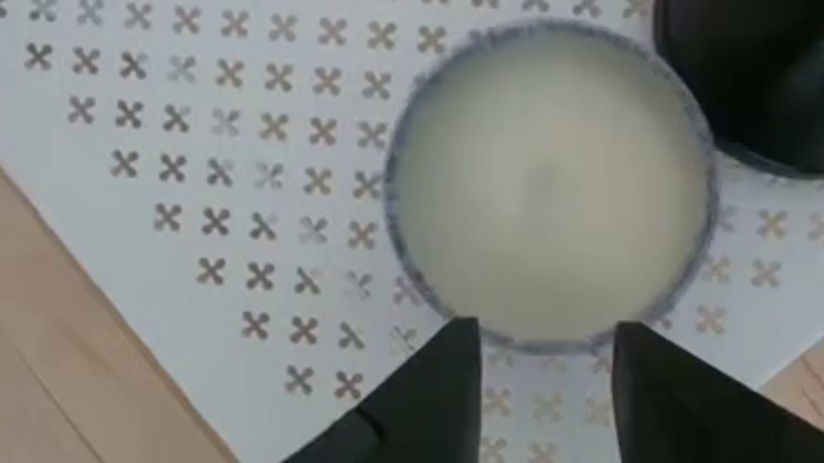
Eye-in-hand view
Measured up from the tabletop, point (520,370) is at zero inches.
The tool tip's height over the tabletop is two inches.
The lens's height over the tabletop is six inches.
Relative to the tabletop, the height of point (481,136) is one inch.
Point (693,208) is one inch above the tabletop.
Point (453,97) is one inch above the tabletop.
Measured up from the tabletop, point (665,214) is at one inch.
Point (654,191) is one inch above the tabletop.
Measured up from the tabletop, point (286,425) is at zero inches.
